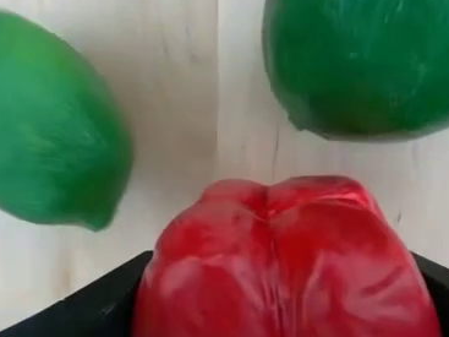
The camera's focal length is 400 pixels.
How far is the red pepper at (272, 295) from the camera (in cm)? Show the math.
True size ≈ 5.5 cm
Endpoints: (138, 295), (428, 295)
Size in the image = 428 - 138 = 290 px
Depth = focal length · true size / size in the image = 400 · 5.5 / 290 = 7.6 cm
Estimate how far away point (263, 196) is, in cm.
9.2
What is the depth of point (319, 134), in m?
0.101
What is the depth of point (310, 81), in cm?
8.6
